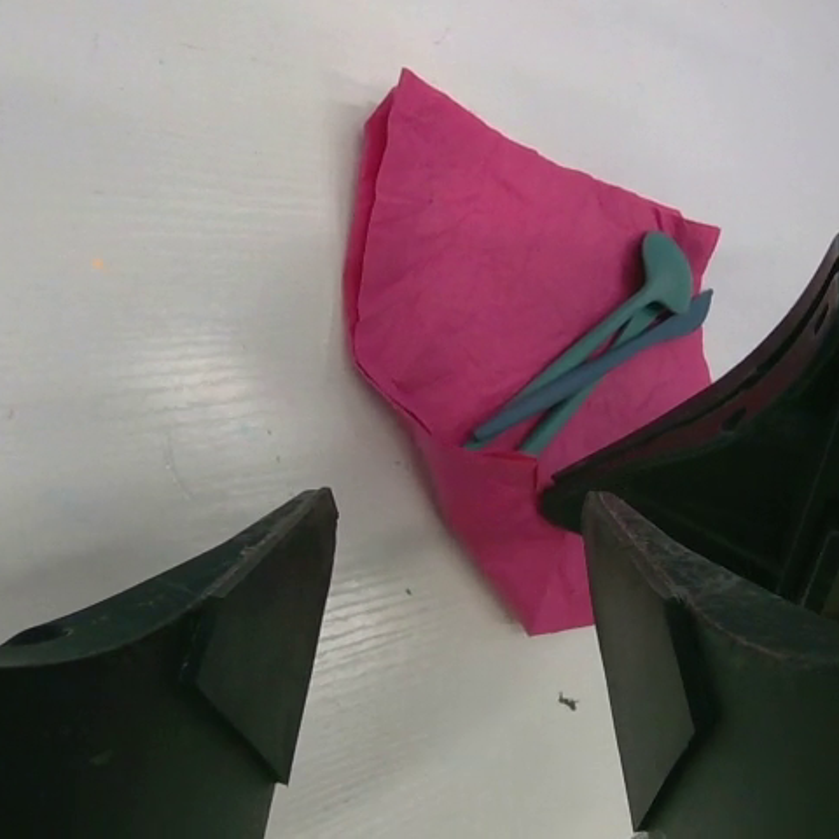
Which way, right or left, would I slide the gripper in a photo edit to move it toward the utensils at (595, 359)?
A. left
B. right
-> B
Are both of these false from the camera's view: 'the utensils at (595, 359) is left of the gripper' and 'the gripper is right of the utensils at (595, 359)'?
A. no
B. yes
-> B
